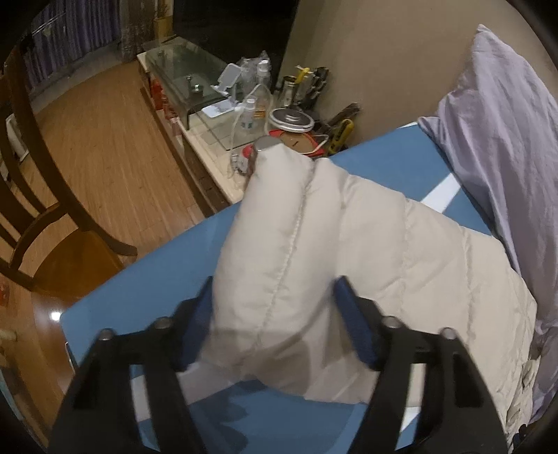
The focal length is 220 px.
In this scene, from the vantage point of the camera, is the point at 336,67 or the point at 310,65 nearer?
the point at 336,67

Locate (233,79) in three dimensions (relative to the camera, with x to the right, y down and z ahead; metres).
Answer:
(-0.129, -0.428, 0.503)

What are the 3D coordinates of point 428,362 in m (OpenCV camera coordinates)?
(0.055, 0.049, 0.053)

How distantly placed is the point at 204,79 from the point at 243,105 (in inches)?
17.41

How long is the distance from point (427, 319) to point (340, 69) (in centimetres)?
70.3

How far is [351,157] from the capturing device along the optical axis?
20.5 cm

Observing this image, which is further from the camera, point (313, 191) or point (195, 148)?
point (195, 148)

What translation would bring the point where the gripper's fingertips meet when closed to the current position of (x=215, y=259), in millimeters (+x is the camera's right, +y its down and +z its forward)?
(-41, -15, 4)

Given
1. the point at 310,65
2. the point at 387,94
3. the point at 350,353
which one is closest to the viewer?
the point at 350,353

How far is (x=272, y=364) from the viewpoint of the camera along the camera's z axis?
84 mm

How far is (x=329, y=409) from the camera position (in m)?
0.103

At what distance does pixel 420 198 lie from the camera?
20.6cm

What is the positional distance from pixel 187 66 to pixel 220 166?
29.82 inches

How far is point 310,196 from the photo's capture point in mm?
119

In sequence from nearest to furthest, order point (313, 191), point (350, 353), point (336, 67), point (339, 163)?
point (350, 353) → point (313, 191) → point (339, 163) → point (336, 67)

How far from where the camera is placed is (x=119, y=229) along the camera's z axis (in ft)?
2.813

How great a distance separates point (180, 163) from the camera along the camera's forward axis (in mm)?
1074

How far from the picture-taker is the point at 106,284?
0.362ft

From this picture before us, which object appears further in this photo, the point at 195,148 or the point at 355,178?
the point at 195,148

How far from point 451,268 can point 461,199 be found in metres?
0.181

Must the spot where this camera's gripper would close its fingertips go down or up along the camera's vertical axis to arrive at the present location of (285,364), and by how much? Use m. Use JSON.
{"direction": "down", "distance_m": 0.028}

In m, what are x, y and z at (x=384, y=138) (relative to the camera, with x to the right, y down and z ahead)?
(0.141, -0.119, 0.242)

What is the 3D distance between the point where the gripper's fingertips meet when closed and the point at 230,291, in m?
0.042

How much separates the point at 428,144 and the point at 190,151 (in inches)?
30.52

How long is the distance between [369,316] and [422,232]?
0.363ft

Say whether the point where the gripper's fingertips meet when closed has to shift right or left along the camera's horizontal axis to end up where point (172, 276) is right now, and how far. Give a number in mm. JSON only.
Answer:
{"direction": "left", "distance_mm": 67}

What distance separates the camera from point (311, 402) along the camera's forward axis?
0.341 ft
